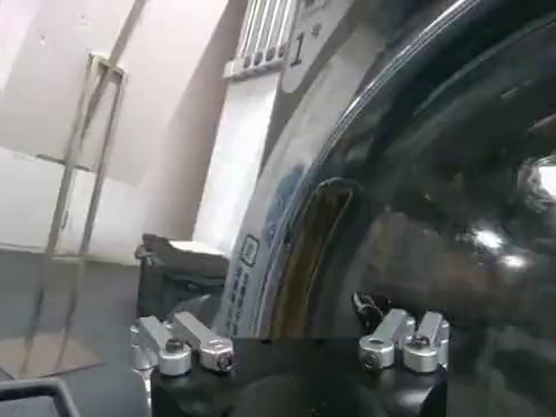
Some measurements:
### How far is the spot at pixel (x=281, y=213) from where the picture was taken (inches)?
Roughly 11.0in.

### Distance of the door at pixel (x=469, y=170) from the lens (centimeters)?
Roughly 25.4cm.

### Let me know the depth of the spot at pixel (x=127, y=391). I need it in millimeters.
Roughly 1196mm.

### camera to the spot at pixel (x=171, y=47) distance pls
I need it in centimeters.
Roughly 141.1cm.

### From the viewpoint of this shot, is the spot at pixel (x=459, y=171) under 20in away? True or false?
True.

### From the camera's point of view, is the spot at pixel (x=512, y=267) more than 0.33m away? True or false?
False.

